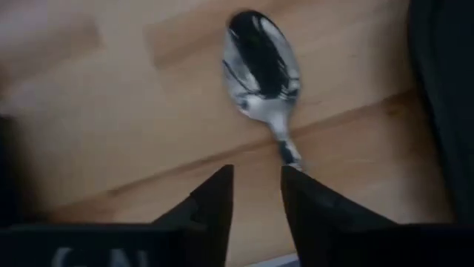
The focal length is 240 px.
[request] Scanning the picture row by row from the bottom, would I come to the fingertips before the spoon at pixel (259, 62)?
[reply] yes
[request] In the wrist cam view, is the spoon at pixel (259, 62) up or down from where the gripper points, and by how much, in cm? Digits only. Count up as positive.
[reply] +4.8
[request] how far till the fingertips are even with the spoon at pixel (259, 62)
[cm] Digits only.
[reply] 3.9
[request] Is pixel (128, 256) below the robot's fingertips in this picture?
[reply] yes
